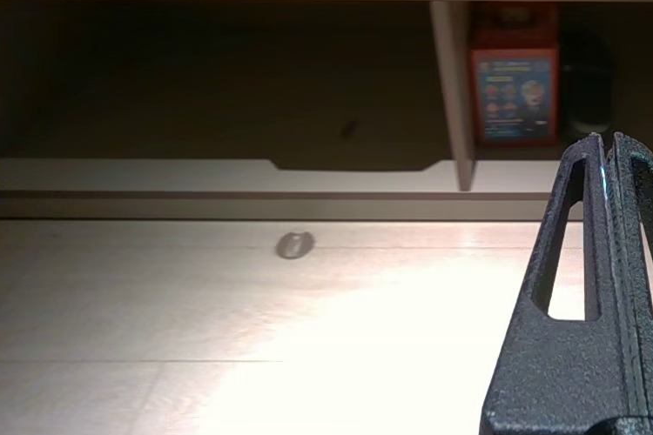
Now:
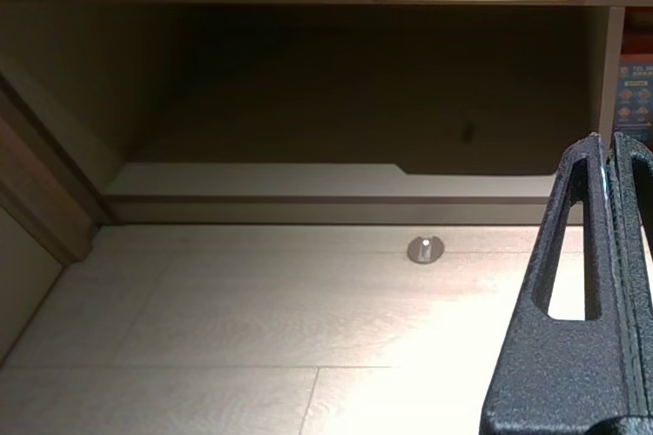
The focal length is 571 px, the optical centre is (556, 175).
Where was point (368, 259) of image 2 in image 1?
[235, 255]
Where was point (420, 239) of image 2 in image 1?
[291, 235]
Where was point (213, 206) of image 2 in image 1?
[81, 201]
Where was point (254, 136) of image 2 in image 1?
[133, 132]
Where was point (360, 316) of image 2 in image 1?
[216, 311]
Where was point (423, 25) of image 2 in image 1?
[326, 23]
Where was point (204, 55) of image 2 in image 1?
[99, 52]
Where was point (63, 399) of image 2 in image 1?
out of view
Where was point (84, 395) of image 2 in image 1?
out of view
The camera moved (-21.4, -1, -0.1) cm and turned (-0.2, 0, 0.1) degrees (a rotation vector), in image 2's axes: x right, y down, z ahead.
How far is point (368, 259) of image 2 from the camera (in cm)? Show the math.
Match in image 1: (235, 255)
Lens distortion: small
Corrected for the turn = (235, 255) rotated by (0.2, 0, -0.1) degrees = (235, 254)
Disparity in x = 235 - 368 = -133 px
Pixels from centre = 235 - 556 = -321 px
Depth = (focal length × move right - pixels from centre × move ahead) / disparity = (571 × (-21.4) - (-321) × (-0.1)) / (-133) = (-12219.4 - 32.1) / (-133) = -12251.5 / (-133) = 92.1 cm
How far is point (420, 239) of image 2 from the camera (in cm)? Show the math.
Match in image 1: (291, 235)
Lens distortion: small
Corrected for the turn = (291, 235) rotated by (0.2, 0, -0.1) degrees = (291, 233)
Disparity in x = 291 - 420 = -129 px
Pixels from centre = 291 - 556 = -265 px
Depth = (focal length × move right - pixels from centre × move ahead) / disparity = (571 × (-21.4) - (-265) × (-0.1)) / (-129) = (-12219.4 - 26.5) / (-129) = -12245.9 / (-129) = 94.9 cm
